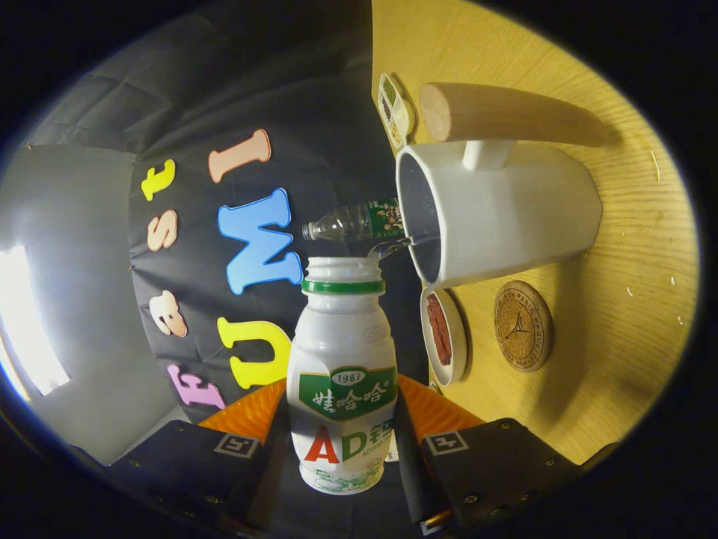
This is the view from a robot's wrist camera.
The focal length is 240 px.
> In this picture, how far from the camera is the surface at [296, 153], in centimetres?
Approx. 72.0 centimetres
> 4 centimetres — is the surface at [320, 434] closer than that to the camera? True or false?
False
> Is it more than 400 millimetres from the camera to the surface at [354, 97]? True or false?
True
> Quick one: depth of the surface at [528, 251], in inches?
Approx. 3.7 inches
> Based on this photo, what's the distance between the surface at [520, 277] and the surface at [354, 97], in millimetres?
Approx. 899 millimetres
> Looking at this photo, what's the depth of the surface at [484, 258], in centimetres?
Approx. 9.5 centimetres
